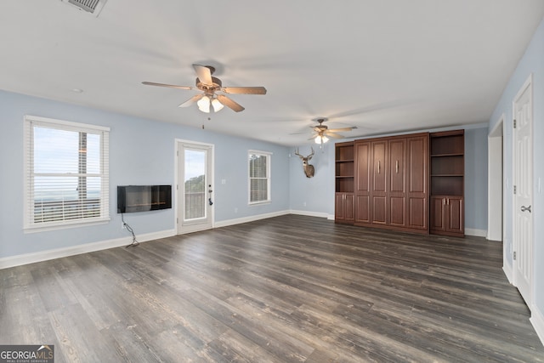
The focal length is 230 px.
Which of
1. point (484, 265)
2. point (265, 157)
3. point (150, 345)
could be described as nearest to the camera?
point (150, 345)

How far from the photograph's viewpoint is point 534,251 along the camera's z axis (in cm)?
205

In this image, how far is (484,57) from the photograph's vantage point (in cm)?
242

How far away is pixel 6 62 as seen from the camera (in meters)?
2.54

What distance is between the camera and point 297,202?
8.69m

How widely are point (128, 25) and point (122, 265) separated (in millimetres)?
3132

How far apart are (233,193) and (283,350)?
5.25 metres

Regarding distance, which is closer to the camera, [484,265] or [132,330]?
[132,330]

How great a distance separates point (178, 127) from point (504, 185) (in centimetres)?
596

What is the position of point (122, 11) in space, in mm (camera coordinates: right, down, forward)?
(-1135, -1294, 1778)

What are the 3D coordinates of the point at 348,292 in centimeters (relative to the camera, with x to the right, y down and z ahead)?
(85, 124, 261)

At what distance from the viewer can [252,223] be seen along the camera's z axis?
6.94 metres

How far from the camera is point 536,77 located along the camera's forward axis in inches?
78.0

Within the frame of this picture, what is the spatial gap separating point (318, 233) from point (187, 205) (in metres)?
3.22

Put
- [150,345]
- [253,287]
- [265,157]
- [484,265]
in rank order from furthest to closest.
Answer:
[265,157] → [484,265] → [253,287] → [150,345]

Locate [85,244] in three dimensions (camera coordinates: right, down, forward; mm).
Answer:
(-3272, 1103, 4098)

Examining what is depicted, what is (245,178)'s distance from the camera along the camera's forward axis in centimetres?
712

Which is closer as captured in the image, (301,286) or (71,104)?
(301,286)

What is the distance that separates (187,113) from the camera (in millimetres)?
4492

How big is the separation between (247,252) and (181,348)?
233 cm

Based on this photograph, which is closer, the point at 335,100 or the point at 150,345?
the point at 150,345

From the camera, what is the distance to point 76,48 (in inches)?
90.2

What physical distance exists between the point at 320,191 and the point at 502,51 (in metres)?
6.05
